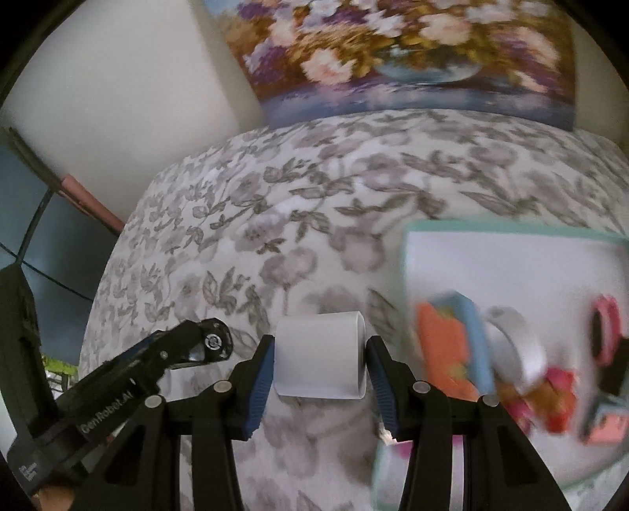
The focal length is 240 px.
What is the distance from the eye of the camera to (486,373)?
108mm

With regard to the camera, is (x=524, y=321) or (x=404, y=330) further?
(x=404, y=330)

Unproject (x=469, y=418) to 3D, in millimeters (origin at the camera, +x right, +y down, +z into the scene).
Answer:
(52, 48, 60)

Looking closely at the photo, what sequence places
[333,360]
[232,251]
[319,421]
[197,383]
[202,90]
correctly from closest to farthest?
[333,360] < [319,421] < [197,383] < [232,251] < [202,90]

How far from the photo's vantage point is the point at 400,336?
0.18 metres

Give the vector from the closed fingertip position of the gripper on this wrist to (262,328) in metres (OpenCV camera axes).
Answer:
(-0.057, 0.016, 0.105)

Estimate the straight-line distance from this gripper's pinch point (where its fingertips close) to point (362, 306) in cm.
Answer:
8.7

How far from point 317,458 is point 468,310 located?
6.54 inches

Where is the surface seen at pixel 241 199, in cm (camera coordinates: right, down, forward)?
(-11.7, -11.7, 34.1)

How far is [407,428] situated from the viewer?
62mm

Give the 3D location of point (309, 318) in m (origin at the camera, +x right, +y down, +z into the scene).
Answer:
(-0.004, 0.020, 0.115)

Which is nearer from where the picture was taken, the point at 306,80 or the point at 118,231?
the point at 306,80

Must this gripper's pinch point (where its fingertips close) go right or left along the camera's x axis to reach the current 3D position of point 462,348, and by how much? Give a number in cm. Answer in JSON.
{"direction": "right", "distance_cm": 8.4}

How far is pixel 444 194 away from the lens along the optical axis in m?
0.22

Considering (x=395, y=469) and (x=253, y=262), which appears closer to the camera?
(x=395, y=469)

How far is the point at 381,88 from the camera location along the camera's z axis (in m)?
0.29

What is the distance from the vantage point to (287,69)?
0.968 feet

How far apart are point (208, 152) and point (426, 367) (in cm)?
61.1

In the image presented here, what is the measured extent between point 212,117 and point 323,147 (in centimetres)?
37.5

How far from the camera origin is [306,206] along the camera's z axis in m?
0.28

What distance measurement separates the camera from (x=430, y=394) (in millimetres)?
70

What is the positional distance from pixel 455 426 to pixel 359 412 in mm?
126

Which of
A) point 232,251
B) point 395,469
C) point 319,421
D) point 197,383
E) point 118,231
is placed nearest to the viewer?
point 395,469

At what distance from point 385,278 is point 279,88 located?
0.38 m

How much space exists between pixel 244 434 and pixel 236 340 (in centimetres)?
18.9

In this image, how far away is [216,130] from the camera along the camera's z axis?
19.86 inches

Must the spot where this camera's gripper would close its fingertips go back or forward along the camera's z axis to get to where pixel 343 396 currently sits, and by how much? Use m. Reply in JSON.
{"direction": "back", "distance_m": 0.028}
